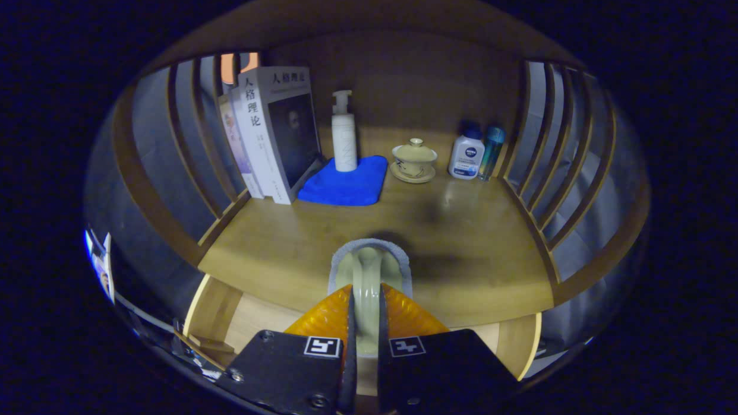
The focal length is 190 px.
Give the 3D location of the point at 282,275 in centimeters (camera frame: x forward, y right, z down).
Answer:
(20.2, -10.5, 9.5)

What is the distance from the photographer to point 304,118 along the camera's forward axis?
30.8 cm

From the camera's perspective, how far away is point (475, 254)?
22.0cm

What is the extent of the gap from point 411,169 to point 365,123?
0.147 meters

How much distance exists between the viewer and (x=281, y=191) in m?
0.297

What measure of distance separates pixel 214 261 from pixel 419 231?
0.315m

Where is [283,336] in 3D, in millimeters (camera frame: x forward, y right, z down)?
(60, -40, 68)

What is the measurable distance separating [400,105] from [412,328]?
1.255 ft

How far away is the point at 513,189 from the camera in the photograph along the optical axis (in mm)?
315

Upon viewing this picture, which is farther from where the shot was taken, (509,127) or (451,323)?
(509,127)

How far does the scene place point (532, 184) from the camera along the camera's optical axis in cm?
24.8

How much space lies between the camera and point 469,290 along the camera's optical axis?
0.178 meters

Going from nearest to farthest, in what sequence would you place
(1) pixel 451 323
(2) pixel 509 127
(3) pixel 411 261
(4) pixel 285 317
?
1. (1) pixel 451 323
2. (3) pixel 411 261
3. (4) pixel 285 317
4. (2) pixel 509 127

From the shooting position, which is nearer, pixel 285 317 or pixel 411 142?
pixel 285 317

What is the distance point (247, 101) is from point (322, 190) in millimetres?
209

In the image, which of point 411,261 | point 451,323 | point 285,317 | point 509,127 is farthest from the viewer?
point 509,127

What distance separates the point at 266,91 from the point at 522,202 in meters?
0.473

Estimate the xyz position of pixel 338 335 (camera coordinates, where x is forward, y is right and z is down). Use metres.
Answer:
(0.073, -0.015, 0.073)

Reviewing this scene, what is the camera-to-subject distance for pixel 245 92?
0.553ft

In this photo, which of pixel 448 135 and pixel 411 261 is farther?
pixel 448 135

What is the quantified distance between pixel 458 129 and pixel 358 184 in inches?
9.52

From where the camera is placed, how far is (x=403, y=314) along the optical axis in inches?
3.75

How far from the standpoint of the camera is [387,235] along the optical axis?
0.837ft
